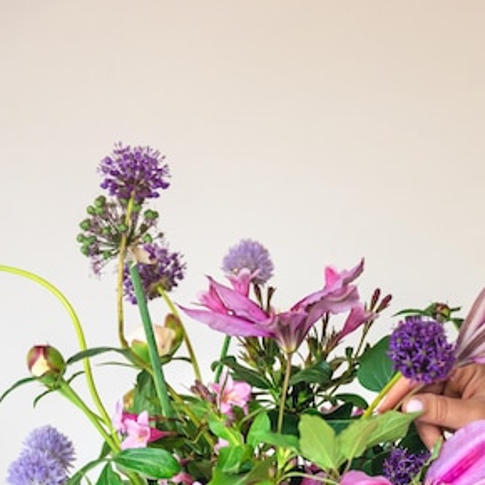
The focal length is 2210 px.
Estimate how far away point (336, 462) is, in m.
1.596
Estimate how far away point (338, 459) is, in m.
1.596
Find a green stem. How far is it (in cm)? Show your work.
Location: (151, 342)
Edges: (132, 263), (168, 417)
Span in pixels = sqrt((168 - 132)^2 + (417 - 263)^2) = 158 px
True span: about 12.3 cm
Distance = focal length * true span / span in pixels = 2210 * 12.3 / 158 = 172.0 cm
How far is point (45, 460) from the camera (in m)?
1.712
